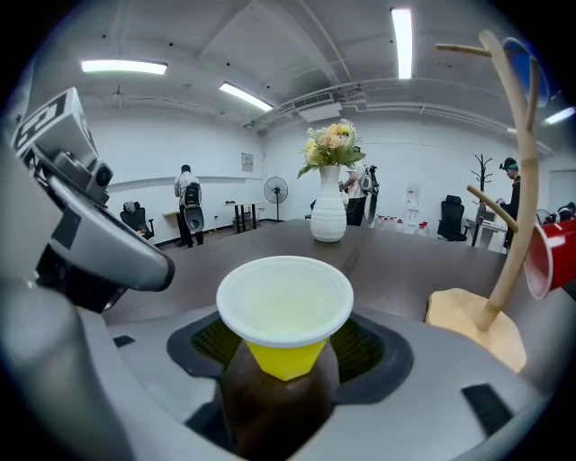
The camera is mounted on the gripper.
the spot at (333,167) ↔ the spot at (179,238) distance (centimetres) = 335.6
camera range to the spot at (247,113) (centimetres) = 269.2
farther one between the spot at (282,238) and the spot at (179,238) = spot at (179,238)
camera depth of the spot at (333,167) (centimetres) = 29.9
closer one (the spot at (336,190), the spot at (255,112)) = spot at (336,190)
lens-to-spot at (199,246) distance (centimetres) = 33.8
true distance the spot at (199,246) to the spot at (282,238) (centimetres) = 23.6
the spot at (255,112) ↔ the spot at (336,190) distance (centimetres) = 391.8
